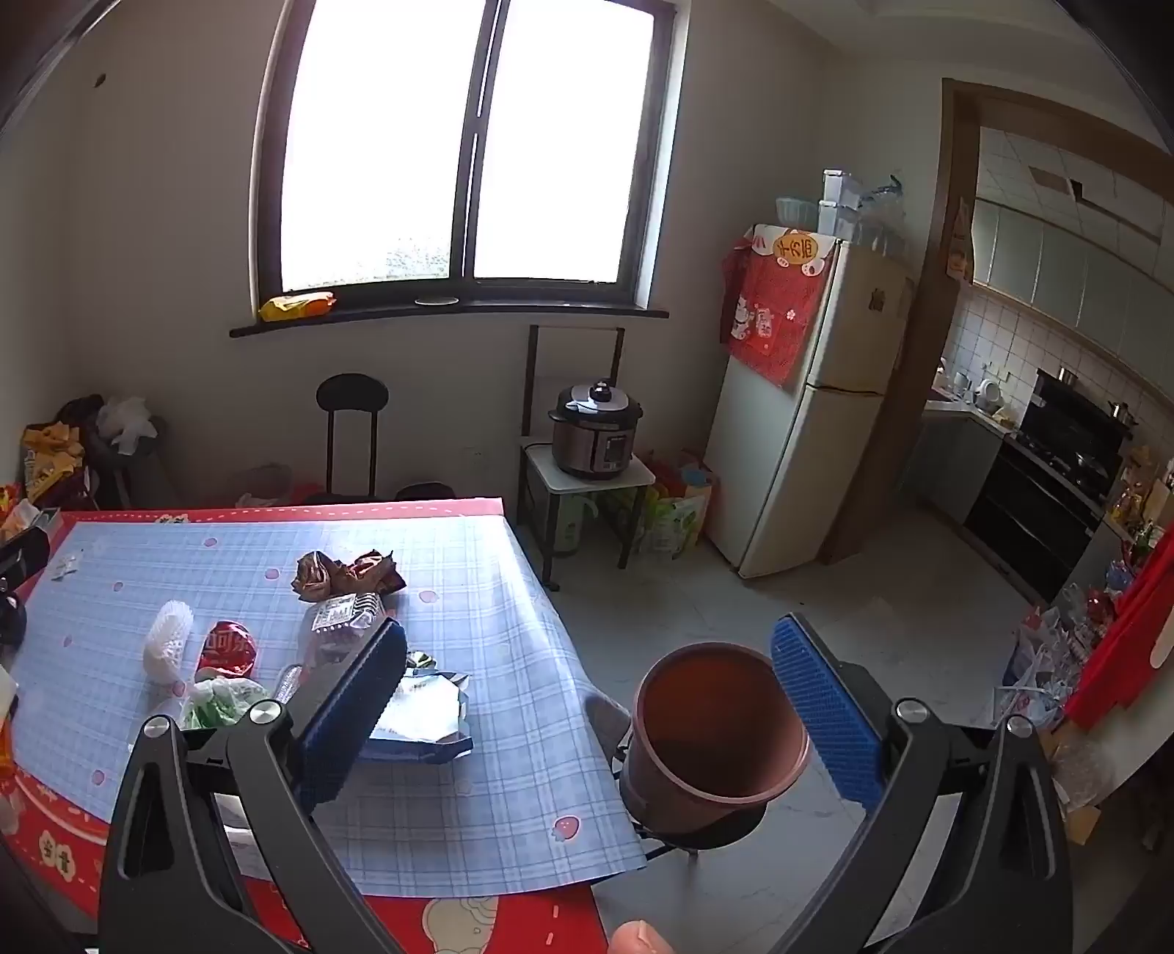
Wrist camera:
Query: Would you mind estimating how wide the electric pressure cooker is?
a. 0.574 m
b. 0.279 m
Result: b
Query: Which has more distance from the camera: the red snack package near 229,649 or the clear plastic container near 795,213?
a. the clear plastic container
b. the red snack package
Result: a
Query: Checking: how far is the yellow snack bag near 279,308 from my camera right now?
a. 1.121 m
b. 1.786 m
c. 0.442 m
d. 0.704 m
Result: a
